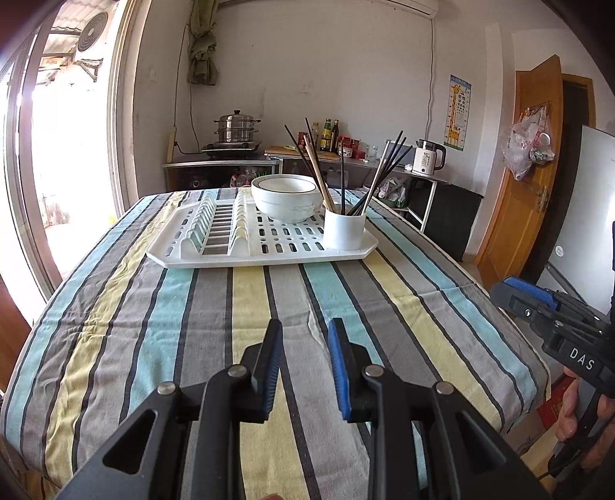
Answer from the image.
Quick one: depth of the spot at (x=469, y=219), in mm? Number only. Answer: 1703
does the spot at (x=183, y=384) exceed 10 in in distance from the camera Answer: No.
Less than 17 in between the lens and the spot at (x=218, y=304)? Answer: Yes.
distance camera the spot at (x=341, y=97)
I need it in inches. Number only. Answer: 55.7
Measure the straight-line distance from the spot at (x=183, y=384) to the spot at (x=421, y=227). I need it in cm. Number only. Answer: 167.2
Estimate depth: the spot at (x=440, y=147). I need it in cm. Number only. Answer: 119.8
